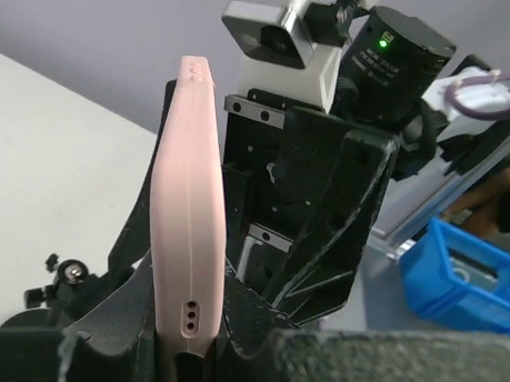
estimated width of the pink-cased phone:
0.5 inches
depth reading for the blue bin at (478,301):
28.2 inches
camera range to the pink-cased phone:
3.1 inches
